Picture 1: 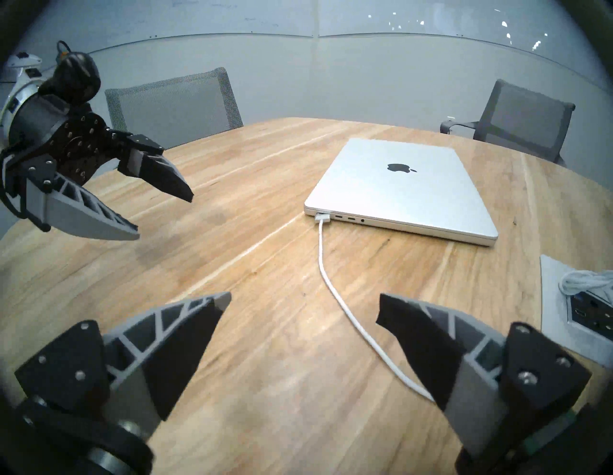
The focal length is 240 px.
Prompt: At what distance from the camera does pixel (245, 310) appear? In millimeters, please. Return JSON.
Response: {"result_mm": 184}

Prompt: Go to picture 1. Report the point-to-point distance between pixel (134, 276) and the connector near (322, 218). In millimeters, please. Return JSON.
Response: {"result_mm": 210}

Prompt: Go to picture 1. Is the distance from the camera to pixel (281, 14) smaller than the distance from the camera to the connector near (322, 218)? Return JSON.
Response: {"result": false}

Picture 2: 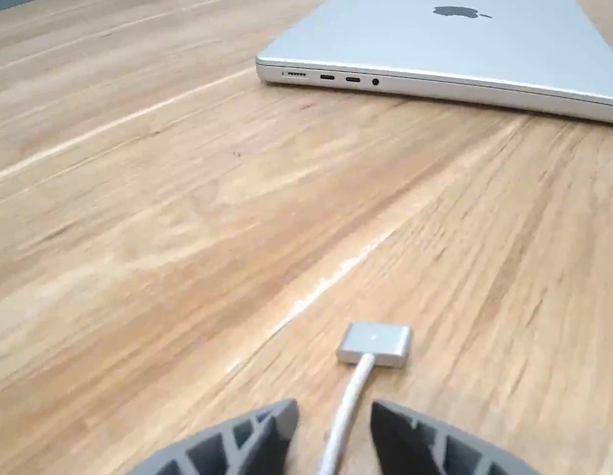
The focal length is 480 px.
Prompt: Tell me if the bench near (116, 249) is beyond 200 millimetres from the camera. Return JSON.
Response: {"result": false}

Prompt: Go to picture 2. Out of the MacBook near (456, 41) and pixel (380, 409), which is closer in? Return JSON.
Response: {"result": "pixel (380, 409)"}

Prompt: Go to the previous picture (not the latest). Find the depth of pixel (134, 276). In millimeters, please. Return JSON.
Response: {"result_mm": 217}

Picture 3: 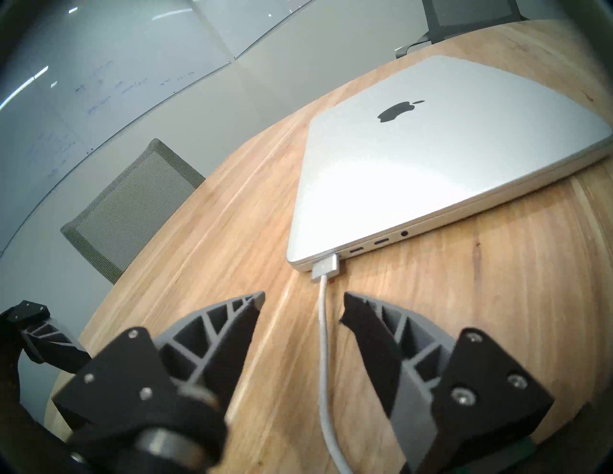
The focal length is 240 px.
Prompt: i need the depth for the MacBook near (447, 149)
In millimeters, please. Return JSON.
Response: {"result_mm": 138}

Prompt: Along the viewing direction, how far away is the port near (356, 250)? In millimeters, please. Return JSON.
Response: {"result_mm": 134}

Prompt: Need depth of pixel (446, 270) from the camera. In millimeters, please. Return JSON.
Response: {"result_mm": 105}

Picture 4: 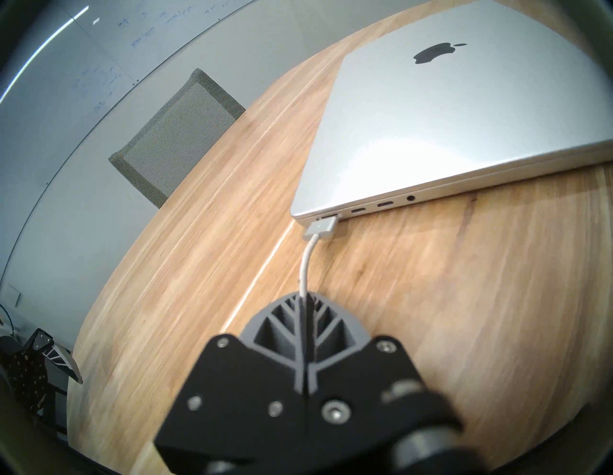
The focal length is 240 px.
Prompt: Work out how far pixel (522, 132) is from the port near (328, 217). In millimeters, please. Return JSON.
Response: {"result_mm": 103}

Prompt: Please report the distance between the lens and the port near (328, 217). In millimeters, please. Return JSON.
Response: {"result_mm": 136}

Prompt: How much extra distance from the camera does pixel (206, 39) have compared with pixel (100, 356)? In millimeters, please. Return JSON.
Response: {"result_mm": 1257}

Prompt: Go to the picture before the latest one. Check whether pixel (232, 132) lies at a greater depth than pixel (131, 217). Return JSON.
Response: {"result": true}

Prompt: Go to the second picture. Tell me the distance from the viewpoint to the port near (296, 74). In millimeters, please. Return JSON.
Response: {"result_mm": 281}

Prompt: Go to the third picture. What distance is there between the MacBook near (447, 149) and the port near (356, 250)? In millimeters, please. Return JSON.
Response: {"result_mm": 87}

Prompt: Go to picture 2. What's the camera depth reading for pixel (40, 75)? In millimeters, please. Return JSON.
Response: {"result_mm": 341}

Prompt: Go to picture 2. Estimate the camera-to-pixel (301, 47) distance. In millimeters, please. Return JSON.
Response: {"result_mm": 301}

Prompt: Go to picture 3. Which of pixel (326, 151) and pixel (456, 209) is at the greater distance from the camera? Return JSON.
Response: {"result": "pixel (326, 151)"}

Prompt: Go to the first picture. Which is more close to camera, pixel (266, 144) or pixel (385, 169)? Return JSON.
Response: {"result": "pixel (385, 169)"}

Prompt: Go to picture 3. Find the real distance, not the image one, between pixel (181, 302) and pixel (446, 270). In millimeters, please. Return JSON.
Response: {"result_mm": 233}

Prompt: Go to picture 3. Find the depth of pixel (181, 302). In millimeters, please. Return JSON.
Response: {"result_mm": 225}

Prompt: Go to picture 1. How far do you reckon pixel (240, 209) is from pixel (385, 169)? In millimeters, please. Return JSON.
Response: {"result_mm": 229}

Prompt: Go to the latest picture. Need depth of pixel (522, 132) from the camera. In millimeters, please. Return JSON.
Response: {"result_mm": 83}

